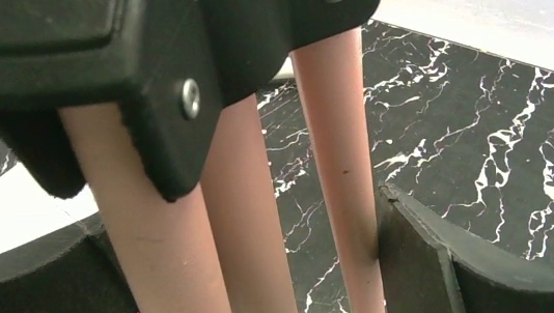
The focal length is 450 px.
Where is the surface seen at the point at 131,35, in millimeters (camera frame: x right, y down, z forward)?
(-13, -11, 41)

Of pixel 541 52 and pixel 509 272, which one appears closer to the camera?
pixel 509 272

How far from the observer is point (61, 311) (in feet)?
0.269

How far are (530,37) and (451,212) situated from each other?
0.270m

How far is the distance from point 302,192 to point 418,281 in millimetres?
334

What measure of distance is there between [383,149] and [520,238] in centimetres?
14.9

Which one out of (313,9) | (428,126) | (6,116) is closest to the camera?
(6,116)

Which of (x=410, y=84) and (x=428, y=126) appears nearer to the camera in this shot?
(x=428, y=126)

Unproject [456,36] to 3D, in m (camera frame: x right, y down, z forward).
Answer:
(0.236, -0.158, 0.576)

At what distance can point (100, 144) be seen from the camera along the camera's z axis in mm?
47

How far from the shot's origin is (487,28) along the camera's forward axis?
54.5 cm

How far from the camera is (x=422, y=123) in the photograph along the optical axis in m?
0.472

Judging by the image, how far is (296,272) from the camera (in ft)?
1.235

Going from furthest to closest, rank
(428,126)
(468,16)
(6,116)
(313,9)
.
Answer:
(468,16) → (428,126) → (313,9) → (6,116)

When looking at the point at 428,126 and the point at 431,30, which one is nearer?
the point at 428,126

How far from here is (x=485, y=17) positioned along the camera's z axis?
0.540 meters

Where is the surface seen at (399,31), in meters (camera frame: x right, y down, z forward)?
(0.167, -0.170, 0.599)

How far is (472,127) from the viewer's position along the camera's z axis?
0.459 metres

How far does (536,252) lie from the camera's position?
1.169 ft

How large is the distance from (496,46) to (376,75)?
0.159 metres

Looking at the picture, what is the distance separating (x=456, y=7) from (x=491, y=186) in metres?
0.267

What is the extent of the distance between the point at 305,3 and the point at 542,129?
18.02 inches

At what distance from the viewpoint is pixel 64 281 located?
0.271 ft
